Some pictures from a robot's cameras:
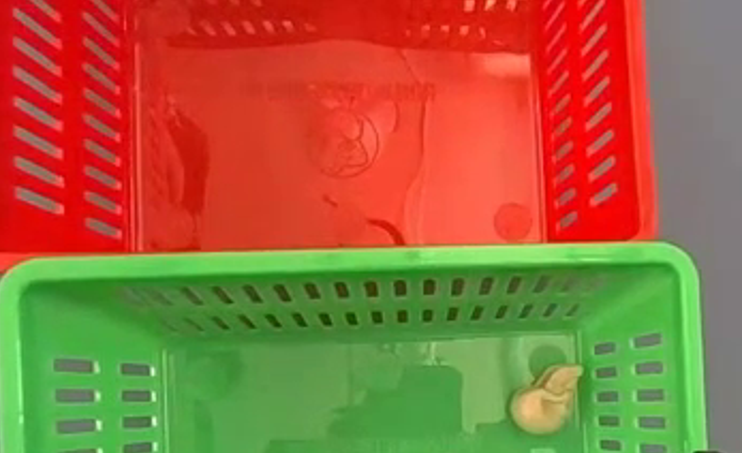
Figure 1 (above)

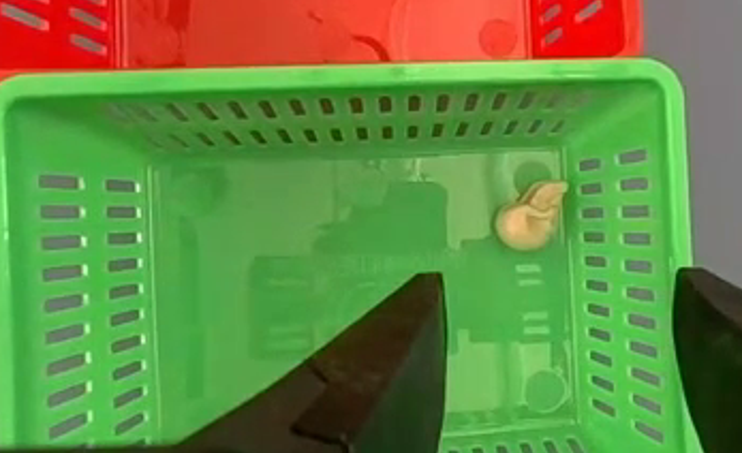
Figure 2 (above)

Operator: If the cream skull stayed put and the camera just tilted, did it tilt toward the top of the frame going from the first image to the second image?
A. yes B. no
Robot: B
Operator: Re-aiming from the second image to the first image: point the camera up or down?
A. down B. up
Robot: B
